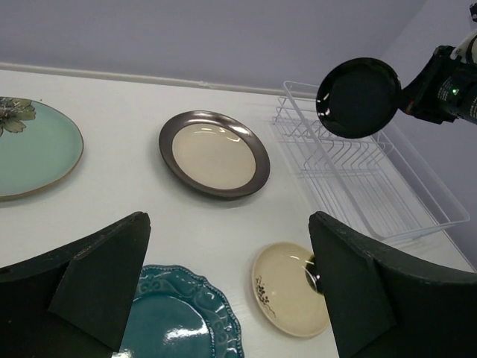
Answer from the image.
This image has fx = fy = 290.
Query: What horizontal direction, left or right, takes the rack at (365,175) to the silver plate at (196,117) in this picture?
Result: left
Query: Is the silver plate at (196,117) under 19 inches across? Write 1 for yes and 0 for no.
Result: 1
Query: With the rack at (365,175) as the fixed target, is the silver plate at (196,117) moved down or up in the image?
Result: down
